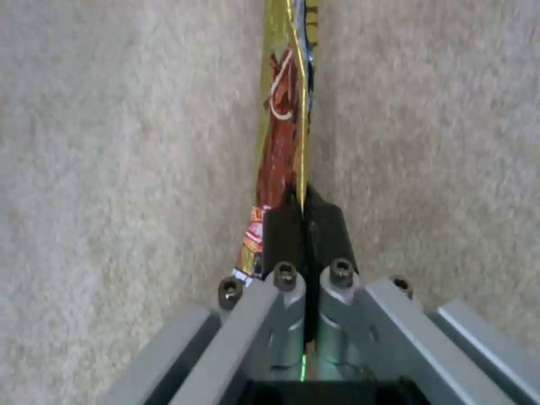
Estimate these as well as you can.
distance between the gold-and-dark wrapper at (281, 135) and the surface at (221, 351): 9.3 cm
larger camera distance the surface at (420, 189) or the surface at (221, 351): The surface at (420, 189)
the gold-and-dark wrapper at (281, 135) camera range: 13.9 cm
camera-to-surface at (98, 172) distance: 19.1 cm
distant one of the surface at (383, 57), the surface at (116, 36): The surface at (116, 36)
